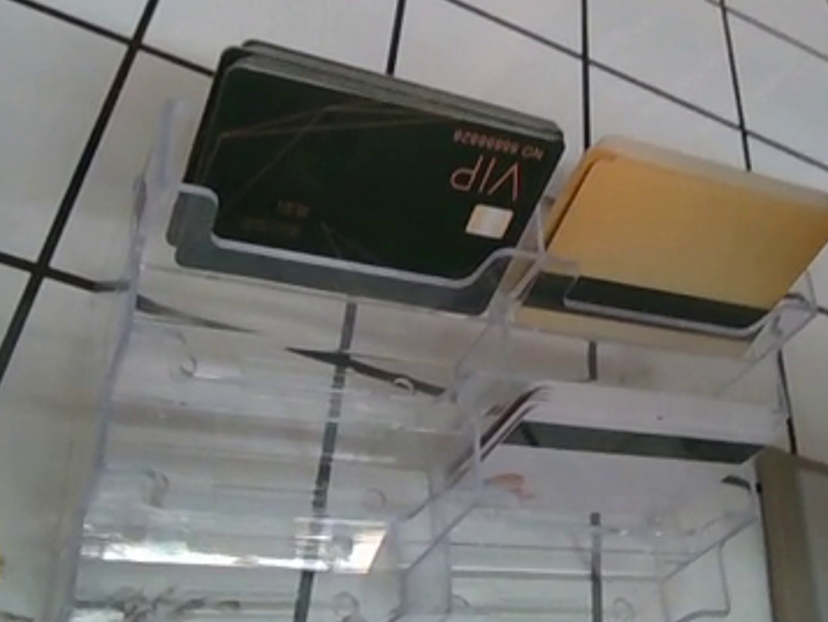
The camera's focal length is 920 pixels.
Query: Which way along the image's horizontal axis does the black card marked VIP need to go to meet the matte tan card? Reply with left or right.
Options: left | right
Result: right
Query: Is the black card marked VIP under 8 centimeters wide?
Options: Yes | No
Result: Yes
